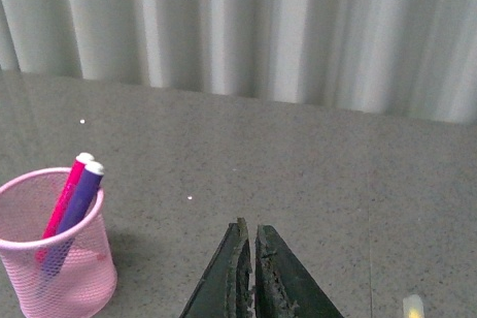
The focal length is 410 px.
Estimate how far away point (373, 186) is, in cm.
47.8
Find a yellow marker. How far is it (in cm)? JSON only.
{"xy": [413, 309], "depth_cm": 32.4}
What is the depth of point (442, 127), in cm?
60.5
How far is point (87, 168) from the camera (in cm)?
30.1
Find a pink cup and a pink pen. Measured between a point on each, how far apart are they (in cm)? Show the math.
Pink cup: pixel (12, 218), depth ≈ 31.9 cm
Pink pen: pixel (83, 157), depth ≈ 31.5 cm
Offset in the image plane ≈ 7.5 cm
Depth offset = 31.9 - 31.5 = 0.4 cm
Straight-line distance = √(offset in the image plane² + depth offset²) = √(7.5² + 0.4²) = 7.5 cm
